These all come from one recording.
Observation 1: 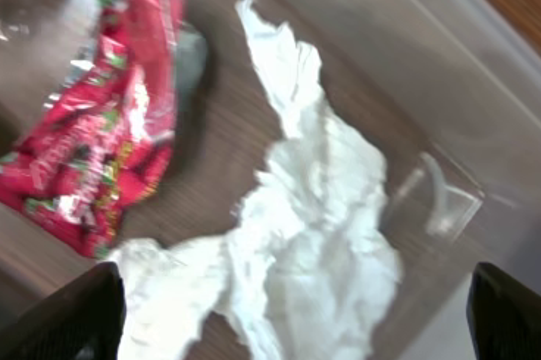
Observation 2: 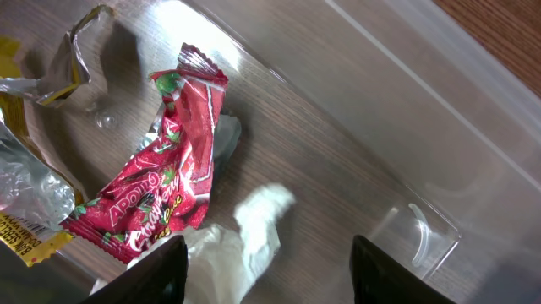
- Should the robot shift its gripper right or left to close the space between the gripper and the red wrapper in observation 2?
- Left.
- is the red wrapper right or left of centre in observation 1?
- Left.
